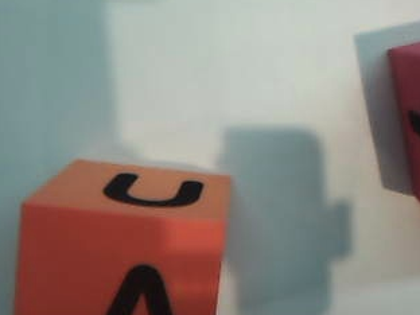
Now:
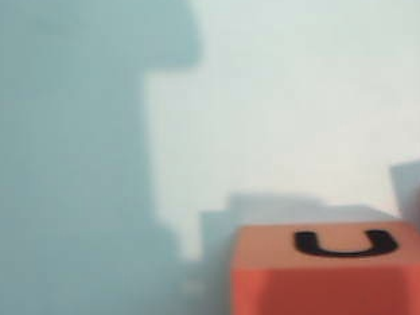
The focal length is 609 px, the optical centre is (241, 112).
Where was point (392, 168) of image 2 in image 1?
[357, 38]
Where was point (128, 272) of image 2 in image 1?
[100, 136]
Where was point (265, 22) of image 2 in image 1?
out of view
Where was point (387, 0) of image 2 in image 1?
out of view
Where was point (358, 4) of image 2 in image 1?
out of view
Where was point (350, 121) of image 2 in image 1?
out of view
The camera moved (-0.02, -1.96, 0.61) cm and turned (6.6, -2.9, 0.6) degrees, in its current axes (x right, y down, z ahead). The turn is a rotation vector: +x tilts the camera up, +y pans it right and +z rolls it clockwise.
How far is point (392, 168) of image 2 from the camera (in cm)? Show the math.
Match in image 1: (357, 38)
Lens distortion: small
Corrected for the turn = (357, 38) rotated by (-6.6, 2.9, -0.6) degrees = (388, 107)
Disparity in y = 107 - 168 = -61 px
Pixels from centre = 107 - 112 = -5 px
Depth = (focal length · move down - pixels from centre · move ahead) / disparity = (609 · (-1.96) - (-5) · 0.61) / (-61) = (-1193.64 - (-3.05)) / (-61) = -1190.59 / (-61) = 19.5 cm
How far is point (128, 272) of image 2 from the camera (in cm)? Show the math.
Match in image 1: (100, 136)
Lens distortion: small
Corrected for the turn = (100, 136) rotated by (-6.6, 2.9, -0.6) degrees = (131, 208)
Disparity in y = 208 - 272 = -64 px
Pixels from centre = 208 - 112 = 96 px
Depth = (focal length · move down - pixels from centre · move ahead) / disparity = (609 · (-1.96) - 96 · 0.61) / (-64) = (-1193.64 - 58.56) / (-64) = -1252.2 / (-64) = 19.6 cm
